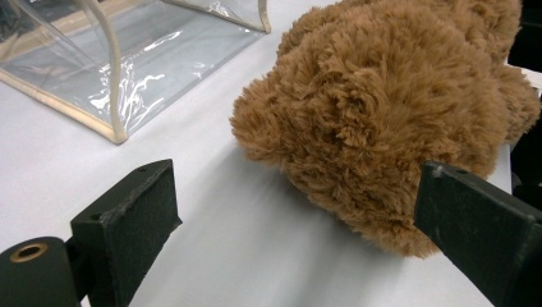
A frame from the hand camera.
Looking through the camera, the surface at (260, 129) is about 15.3 centimetres away.
The surface at (389, 238) is at a depth of 13.6 centimetres.
The depth at the surface at (366, 196) is 12.8 centimetres.
The depth of the surface at (41, 70) is 29.9 centimetres.
